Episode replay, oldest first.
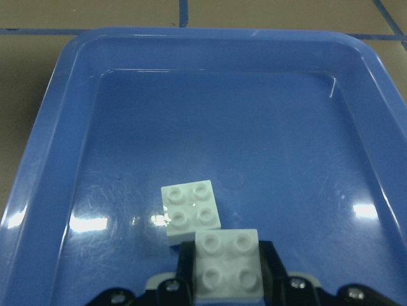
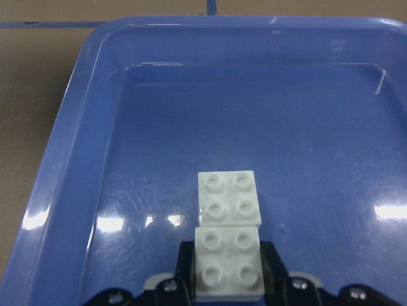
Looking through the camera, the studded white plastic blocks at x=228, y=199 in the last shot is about 161 millimetres away.
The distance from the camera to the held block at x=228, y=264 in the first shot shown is 141 millimetres.
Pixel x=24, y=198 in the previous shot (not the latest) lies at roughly 171 millimetres from the camera.
